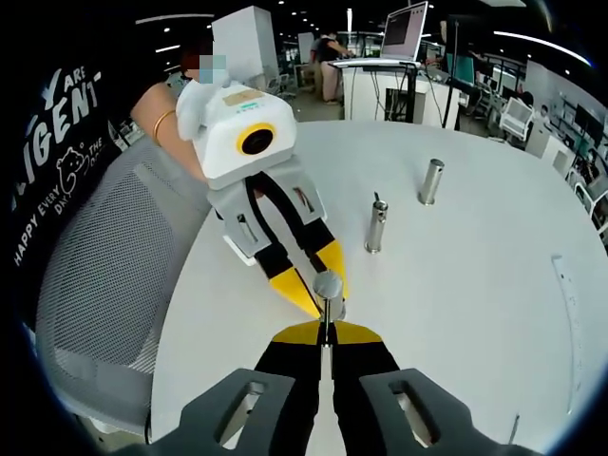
1. Between pixel 226,121 and pixel 297,66, how much farther out is the latter, in centimeters? Return JSON.
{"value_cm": 343.1}
2. What's the depth of pixel 334,144 in this frame, in centimeters? Return JSON.
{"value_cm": 37.9}
3. Identify the one closer to the camera: pixel 437,107 or pixel 403,131. Return JSON.
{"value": "pixel 403,131"}
4. depth of pixel 253,259
I need it in centimeters. Return JSON.
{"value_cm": 14.3}
5. How far away from the viewer does pixel 245,123 sit, in centimeters? Return JSON.
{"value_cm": 9.8}
6. So how far is pixel 253,259 from pixel 245,123, in centimeters? Return JSON.
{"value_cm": 9.5}
7. Could you work out the distance between pixel 437,107 and pixel 334,144, in centimeters? Return JSON.
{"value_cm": 184.0}
